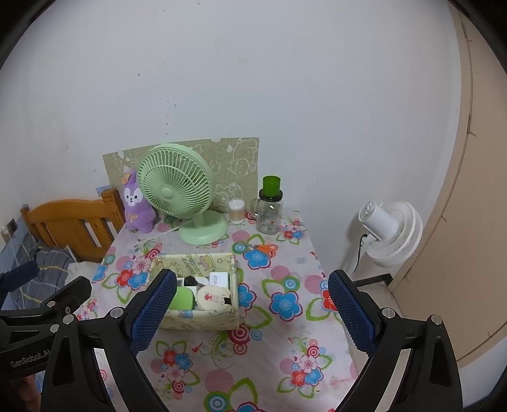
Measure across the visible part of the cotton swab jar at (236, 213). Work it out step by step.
Physical span ≈ 8.5 cm
Edge pixels: (236, 199), (236, 223)
Span in pixels = 223 - 199 = 24 px
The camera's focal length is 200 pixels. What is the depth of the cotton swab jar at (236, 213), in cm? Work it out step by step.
Distance = focal length · physical span / span in pixels = 200 · 8.5 / 24 = 70.8 cm
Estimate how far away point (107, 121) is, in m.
0.491
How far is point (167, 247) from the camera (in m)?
0.591
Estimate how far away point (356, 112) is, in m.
0.552
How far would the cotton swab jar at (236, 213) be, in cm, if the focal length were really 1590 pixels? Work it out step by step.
Distance = focal length · physical span / span in pixels = 1590 · 8.5 / 24 = 563.1 cm
